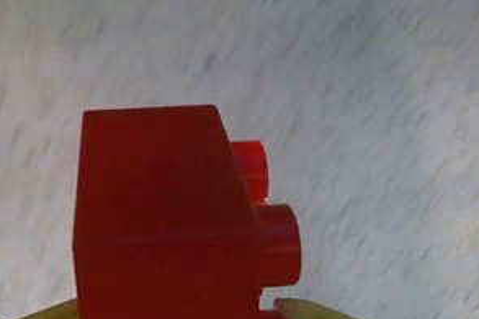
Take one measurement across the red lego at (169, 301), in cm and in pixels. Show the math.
True span ~ 2.0 cm
Edge pixels: (79, 301), (259, 301)
Span in the image = 259 - 79 = 180 px
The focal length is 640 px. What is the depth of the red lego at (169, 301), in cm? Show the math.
Depth = focal length * true span / span in the image = 640 * 2.0 / 180 = 7.1 cm
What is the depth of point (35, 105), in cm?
19.5
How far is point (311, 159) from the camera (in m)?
0.238
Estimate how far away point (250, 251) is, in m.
0.069
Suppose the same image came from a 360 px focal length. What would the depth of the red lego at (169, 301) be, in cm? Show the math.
Depth = focal length * true span / span in the image = 360 * 2.0 / 180 = 4.0 cm
